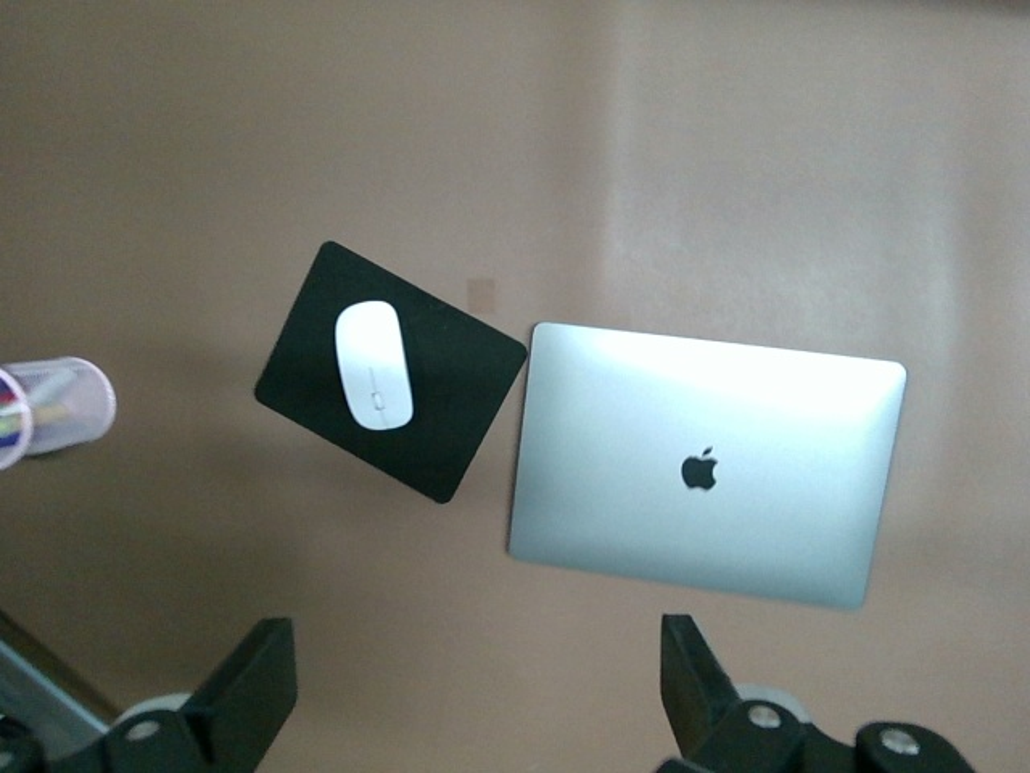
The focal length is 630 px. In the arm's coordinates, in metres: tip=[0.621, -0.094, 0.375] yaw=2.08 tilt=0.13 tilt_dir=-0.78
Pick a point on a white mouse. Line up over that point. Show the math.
White mouse: at (370, 345)
Where the gripper would land: (564, 411)
Error right in the image ≈ -0.163 m
Error up in the image ≈ 0.059 m
Image right, in the arm's axes = (cos(yaw), sin(yaw)) = (cos(2.08), sin(2.08)) = (-0.487, 0.873)
Image up, in the arm's axes = (-sin(yaw), cos(yaw)) = (-0.873, -0.487)
Move = error right × image right + error up × image up = -0.163 × (-0.487, 0.873) + 0.059 × (-0.873, -0.487) = (0.028, -0.171) m
Goal = tip + move = (0.621, -0.094) + (0.028, -0.171) = (0.649, -0.265) m
Distance to move = √(0.028² + (-0.171)²) = 0.173 m
Lined up before the move (within 0.02 m)? 0.173 ≥ 0.02, so no
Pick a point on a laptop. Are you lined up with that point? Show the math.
Laptop: at (713, 466)
Where the gripper would land: (564, 411)
Error right in the image ≈ 0.125 m
Error up in the image ≈ -0.046 m
Image right, in the arm's axes = (cos(yaw), sin(yaw)) = (cos(2.08), sin(2.08)) = (-0.487, 0.873)
Image up, in the arm's axes = (-sin(yaw), cos(yaw)) = (-0.873, -0.487)
Move = error right × image right + error up × image up = 0.125 × (-0.487, 0.873) + (-0.046) × (-0.873, -0.487) = (-0.021, 0.132) m
Goal = tip + move = (0.621, -0.094) + (-0.021, 0.132) = (0.600, 0.038) m
Distance to move = √((-0.021)² + 0.132²) = 0.134 m
Lined up (within 0.02 m)? 0.134 ≥ 0.02, so no
